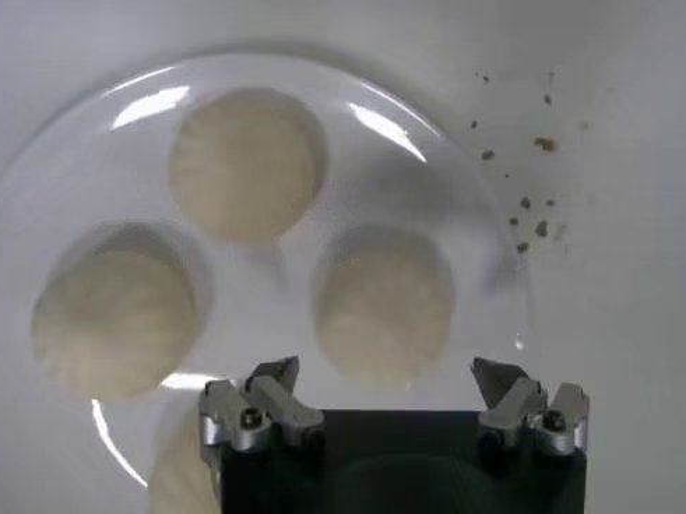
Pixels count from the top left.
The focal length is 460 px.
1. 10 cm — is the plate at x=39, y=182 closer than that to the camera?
No.
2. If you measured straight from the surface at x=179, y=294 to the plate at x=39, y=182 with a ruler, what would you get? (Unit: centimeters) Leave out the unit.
9.6
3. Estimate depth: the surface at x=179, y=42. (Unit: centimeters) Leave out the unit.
28.2
